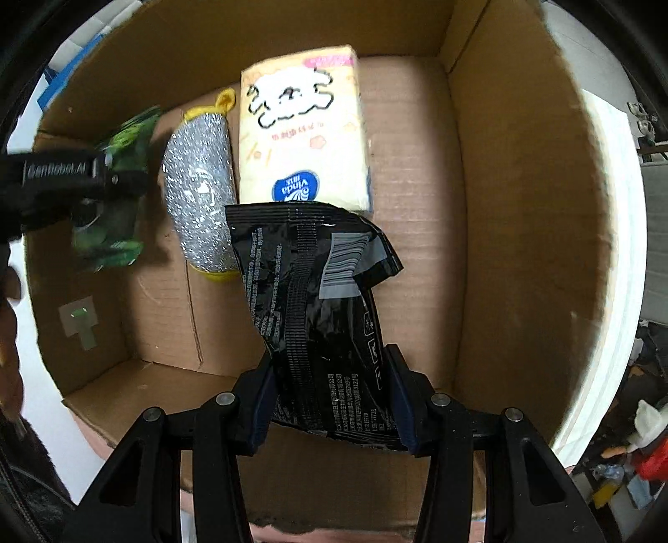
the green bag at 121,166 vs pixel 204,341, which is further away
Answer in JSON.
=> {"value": "pixel 204,341"}
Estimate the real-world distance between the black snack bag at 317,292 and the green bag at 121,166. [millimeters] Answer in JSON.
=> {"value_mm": 152}
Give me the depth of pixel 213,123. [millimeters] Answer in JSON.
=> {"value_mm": 123}
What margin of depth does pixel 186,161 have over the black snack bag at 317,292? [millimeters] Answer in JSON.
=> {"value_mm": 31}
